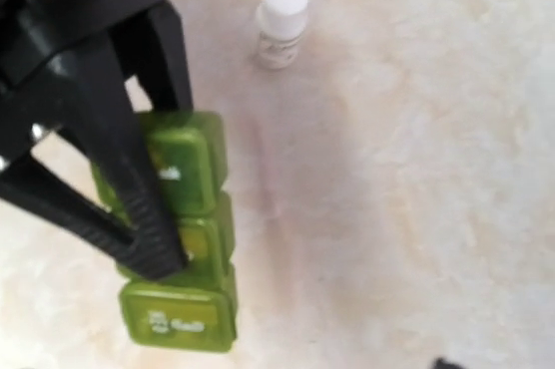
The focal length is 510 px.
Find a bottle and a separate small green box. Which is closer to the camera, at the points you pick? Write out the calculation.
Bottle: pixel (280, 15), depth ≈ 31.1 cm
Separate small green box: pixel (172, 317), depth ≈ 17.2 cm
Comparison: 17.2 < 31.1
Closer: separate small green box
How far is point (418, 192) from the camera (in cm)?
32.5
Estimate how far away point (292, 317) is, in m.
0.28
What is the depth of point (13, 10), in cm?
11.9
